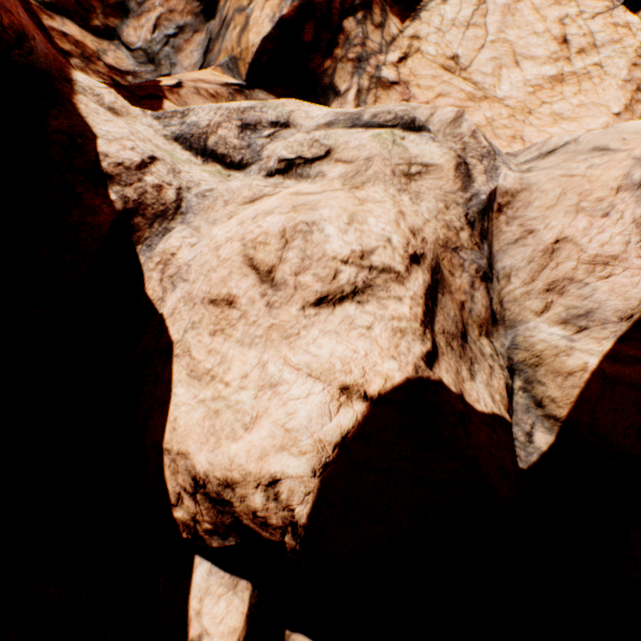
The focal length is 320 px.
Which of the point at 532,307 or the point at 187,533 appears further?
the point at 532,307

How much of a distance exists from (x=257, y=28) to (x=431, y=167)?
11446 mm

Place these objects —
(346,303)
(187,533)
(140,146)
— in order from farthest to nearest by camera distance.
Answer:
1. (140,146)
2. (187,533)
3. (346,303)

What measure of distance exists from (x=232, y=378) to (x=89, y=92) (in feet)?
19.1

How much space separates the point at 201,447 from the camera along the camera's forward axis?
96.6 inches

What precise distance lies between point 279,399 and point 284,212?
5.30 feet

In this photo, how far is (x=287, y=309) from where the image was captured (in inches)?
97.0

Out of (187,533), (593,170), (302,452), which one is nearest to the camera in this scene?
(302,452)

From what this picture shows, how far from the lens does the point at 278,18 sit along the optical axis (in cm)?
1088

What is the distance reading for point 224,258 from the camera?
301cm

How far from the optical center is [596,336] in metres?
2.93

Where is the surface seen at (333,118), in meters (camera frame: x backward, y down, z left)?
(-4.82, -3.03, -0.19)

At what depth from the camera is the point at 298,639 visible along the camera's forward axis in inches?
123

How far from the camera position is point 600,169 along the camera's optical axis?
315 cm

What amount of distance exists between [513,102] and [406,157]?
11527 mm

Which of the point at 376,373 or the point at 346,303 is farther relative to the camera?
the point at 346,303

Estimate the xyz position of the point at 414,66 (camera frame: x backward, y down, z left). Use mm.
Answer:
(-11836, -9376, -3458)

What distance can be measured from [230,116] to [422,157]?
363 cm

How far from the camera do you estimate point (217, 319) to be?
2.86 m

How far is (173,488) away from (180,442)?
1.42ft

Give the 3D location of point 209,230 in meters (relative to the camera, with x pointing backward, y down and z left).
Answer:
(-4.38, -1.23, 1.51)

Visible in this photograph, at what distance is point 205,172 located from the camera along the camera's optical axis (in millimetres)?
5246

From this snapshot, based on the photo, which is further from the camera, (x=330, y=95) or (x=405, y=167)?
(x=330, y=95)
